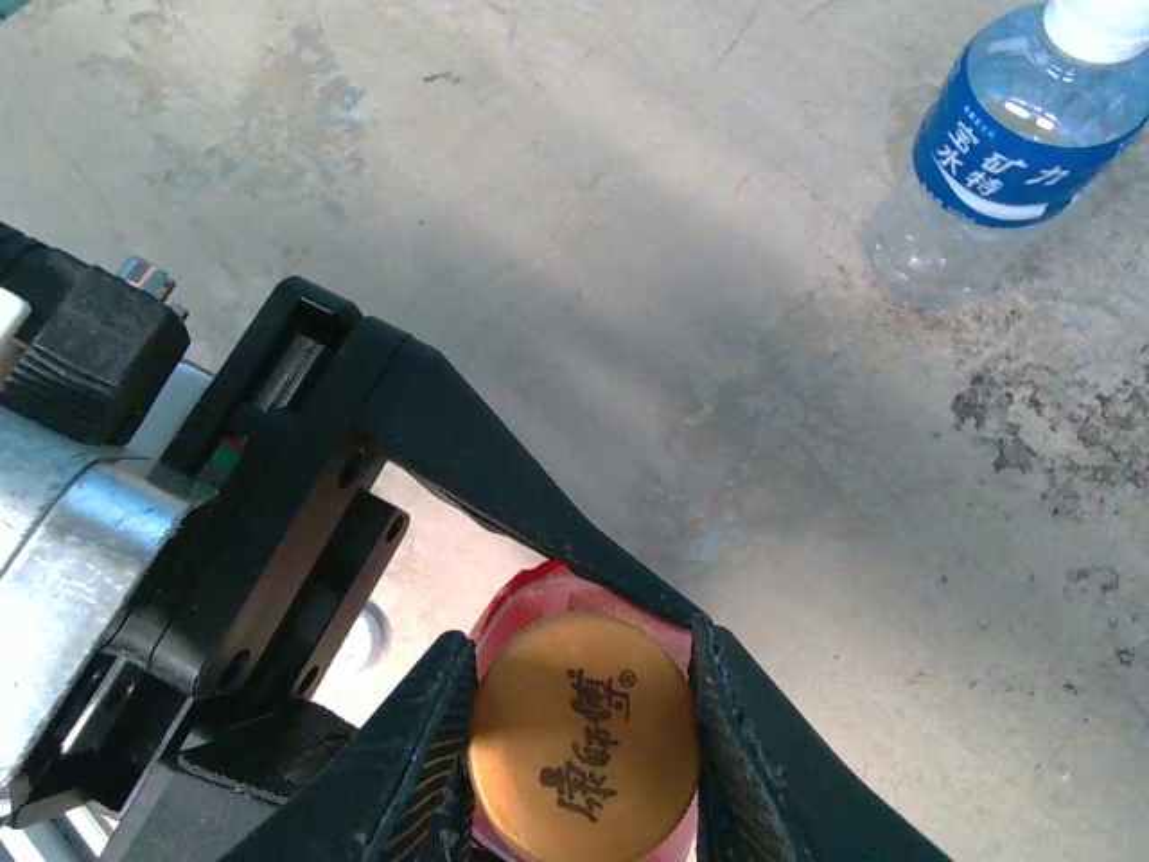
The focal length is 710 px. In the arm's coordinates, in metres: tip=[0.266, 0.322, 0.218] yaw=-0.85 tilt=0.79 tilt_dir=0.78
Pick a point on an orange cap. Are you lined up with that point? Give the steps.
Orange cap: pixel (584, 737)
Spot straight below the gripper: (585, 666)
Error right in the picture ~ 0.001 m
Error up in the picture ~ -0.008 m
Picture right, in the arm's axes = (cos(yaw), sin(yaw)) = (cos(-0.85), sin(-0.85)) = (0.660, -0.751)
Picture up, in the arm's axes = (-sin(yaw), cos(yaw)) = (0.751, 0.660)
Move = error right * picture right + error up * picture up = 0.001 * (0.660, -0.751) + (-0.008) * (0.751, 0.660) = (-0.005, -0.006) m
New position = tip + move = (0.266, 0.322) + (-0.005, -0.006) = (0.261, 0.316) m
Length of the move = sqrt((-0.005)**2 + (-0.006)**2) = 0.008 m
Lined up (within 0.02 m)? 0.008 < 0.02, so yes
